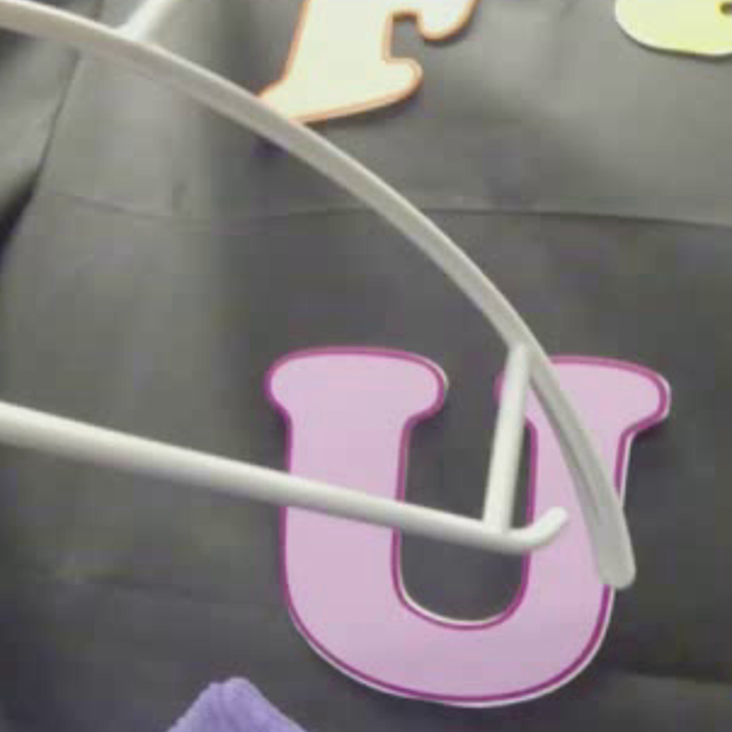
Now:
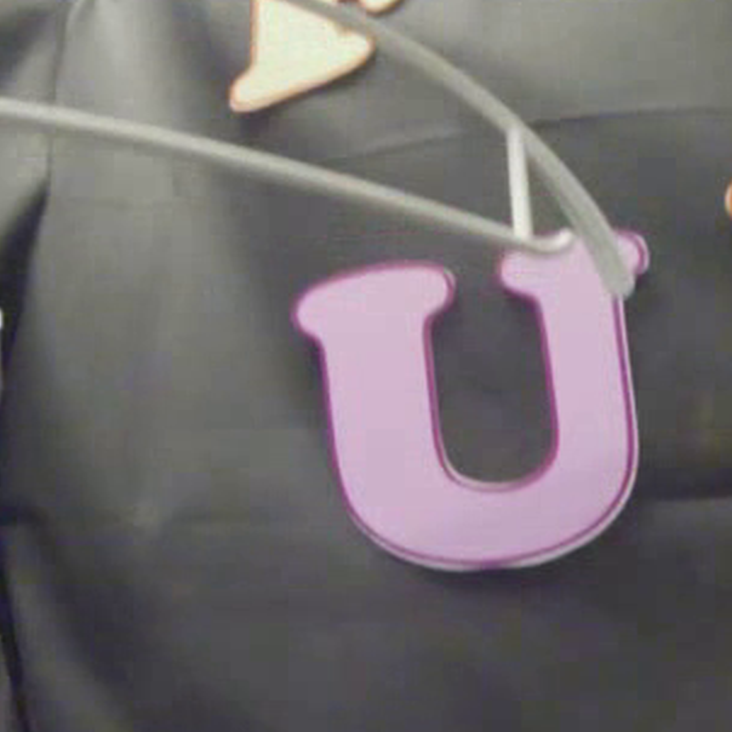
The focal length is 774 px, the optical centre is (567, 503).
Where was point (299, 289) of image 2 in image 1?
[279, 354]
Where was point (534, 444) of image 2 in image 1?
[500, 586]
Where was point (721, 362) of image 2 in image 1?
[723, 539]
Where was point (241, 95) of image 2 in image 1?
[265, 109]
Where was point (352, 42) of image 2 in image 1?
[399, 71]
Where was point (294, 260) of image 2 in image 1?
[280, 318]
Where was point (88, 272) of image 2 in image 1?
[62, 280]
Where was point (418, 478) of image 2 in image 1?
[369, 594]
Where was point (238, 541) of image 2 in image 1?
[163, 623]
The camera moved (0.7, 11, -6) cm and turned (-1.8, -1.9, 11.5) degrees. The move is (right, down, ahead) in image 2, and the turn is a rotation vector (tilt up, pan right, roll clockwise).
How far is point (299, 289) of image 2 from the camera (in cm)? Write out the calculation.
Match in image 1: (279, 354)
Lens distortion: too large to triangulate
Depth by eye ≈ 63.3 cm
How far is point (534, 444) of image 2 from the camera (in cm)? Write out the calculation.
Match in image 1: (500, 586)
Lens distortion: too large to triangulate
Depth by eye ≈ 61.7 cm
